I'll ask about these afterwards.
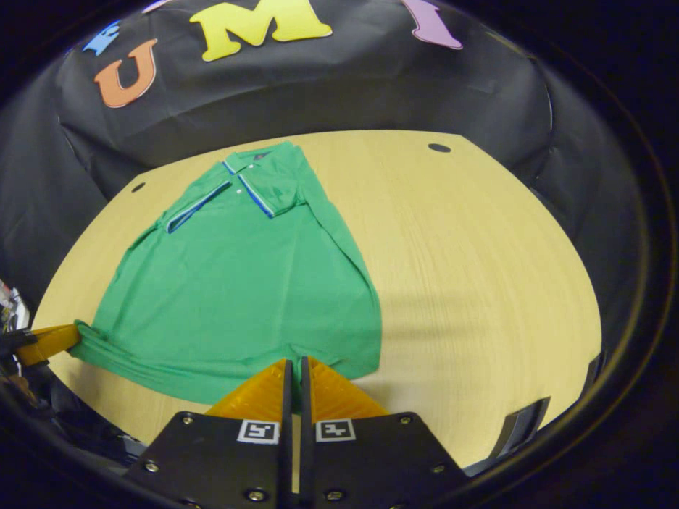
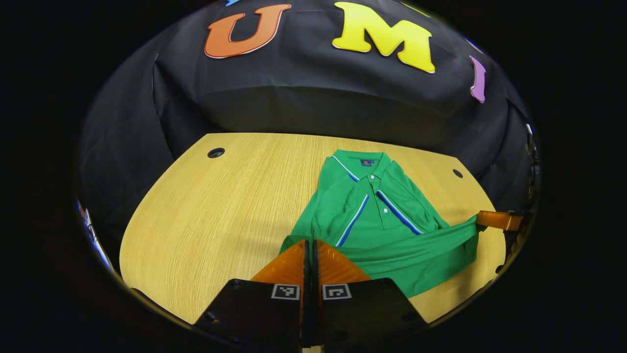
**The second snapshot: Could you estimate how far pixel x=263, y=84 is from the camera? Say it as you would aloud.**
three hundred sixty-one millimetres

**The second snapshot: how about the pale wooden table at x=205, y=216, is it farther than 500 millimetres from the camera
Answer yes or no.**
no

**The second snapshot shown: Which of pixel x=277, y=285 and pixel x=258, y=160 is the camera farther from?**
pixel x=258, y=160

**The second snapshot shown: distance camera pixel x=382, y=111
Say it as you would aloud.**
three hundred ninety millimetres

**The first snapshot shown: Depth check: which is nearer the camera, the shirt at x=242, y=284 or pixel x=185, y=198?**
the shirt at x=242, y=284

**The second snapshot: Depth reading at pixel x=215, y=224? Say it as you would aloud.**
two hundred thirteen millimetres

